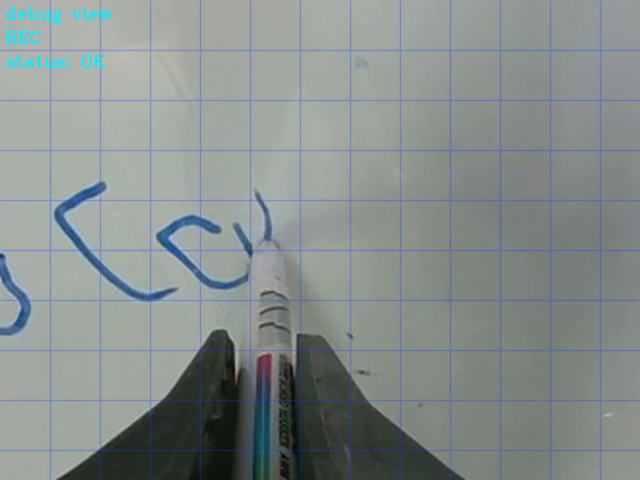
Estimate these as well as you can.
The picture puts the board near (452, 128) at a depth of 0.20 meters.
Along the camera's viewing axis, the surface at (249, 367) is 0.14 meters out.
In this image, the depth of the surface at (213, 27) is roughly 0.19 meters.
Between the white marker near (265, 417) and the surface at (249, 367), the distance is 0.02 meters.
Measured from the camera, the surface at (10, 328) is 0.23 meters away.
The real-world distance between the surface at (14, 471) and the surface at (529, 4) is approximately 0.20 meters.
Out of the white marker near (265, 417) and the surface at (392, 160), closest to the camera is the white marker near (265, 417).
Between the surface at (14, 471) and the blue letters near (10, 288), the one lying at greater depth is the surface at (14, 471).
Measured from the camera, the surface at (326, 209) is 0.21 meters away.
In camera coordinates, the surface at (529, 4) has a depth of 0.18 meters.
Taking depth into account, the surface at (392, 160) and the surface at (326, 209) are 0.02 meters apart.
